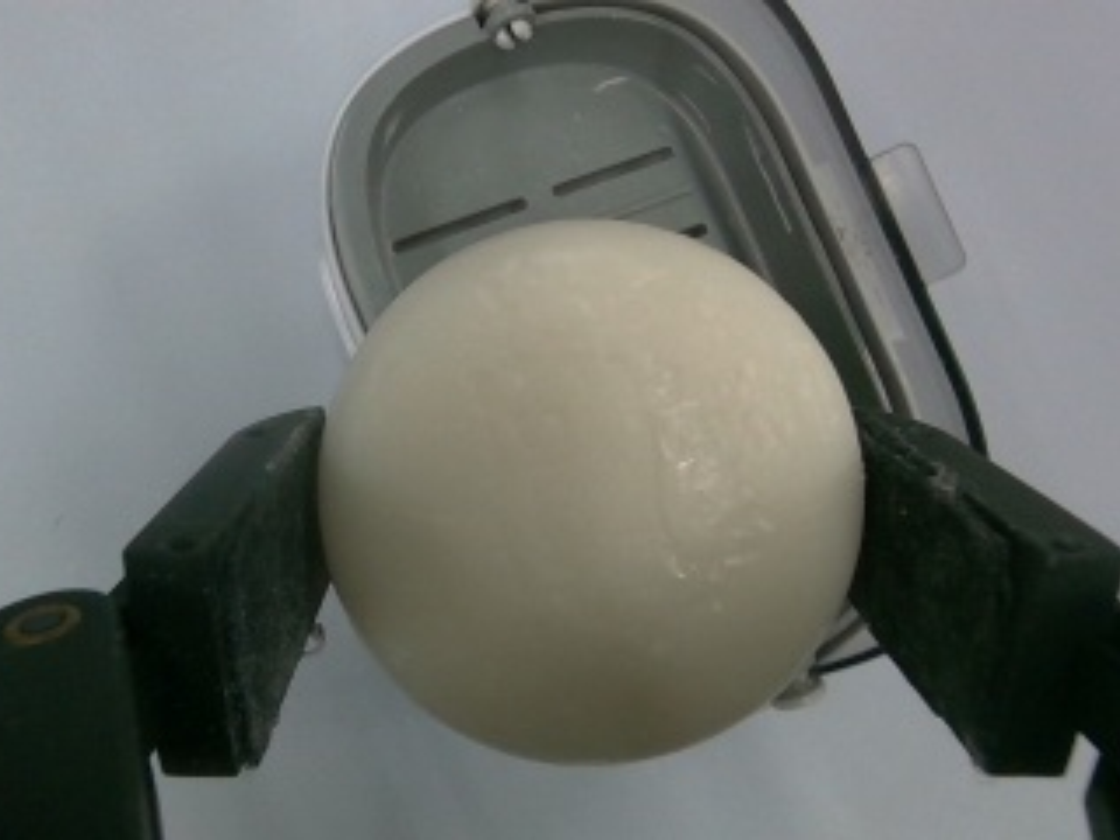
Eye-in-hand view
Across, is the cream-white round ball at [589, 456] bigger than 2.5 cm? Yes.
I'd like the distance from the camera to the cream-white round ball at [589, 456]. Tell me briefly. The camera is separated from the cream-white round ball at [589, 456] by 7.8 cm.
